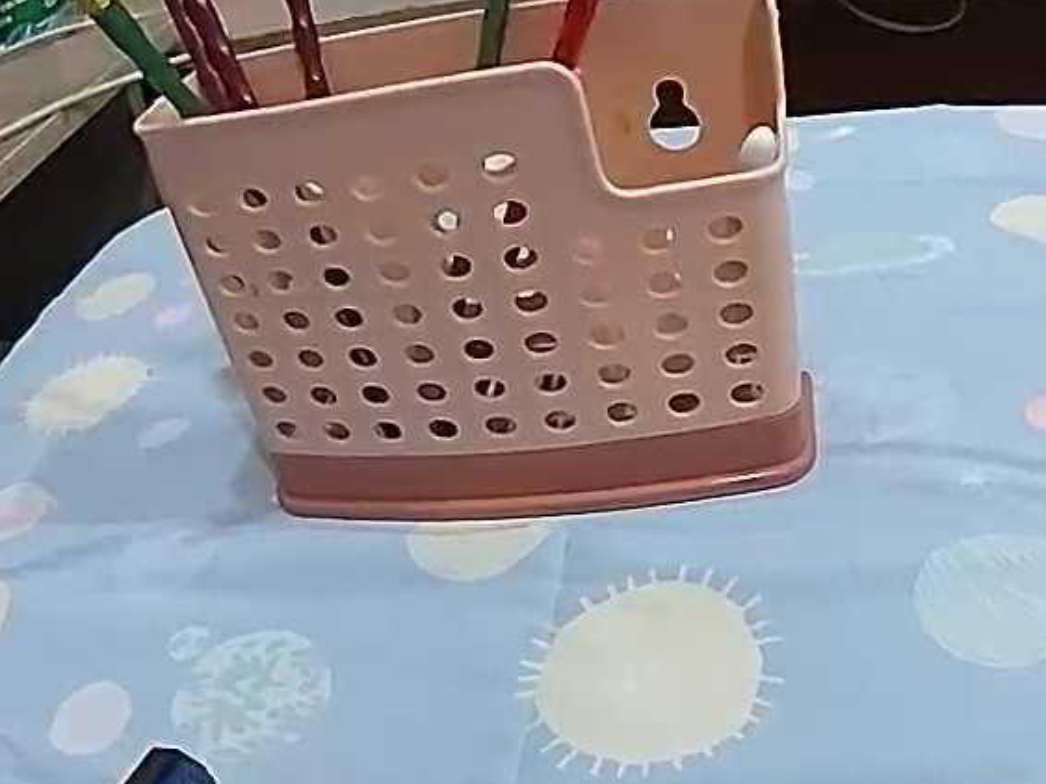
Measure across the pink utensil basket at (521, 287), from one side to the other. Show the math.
Actual size ≈ 16.1 cm
Opposite edges: (450, 13), (503, 514)
Size in pixels = √((503 − 450)² + (514 − 13)²) = 504 px
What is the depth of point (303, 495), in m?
0.38
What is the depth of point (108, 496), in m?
0.40
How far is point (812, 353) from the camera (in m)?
0.41
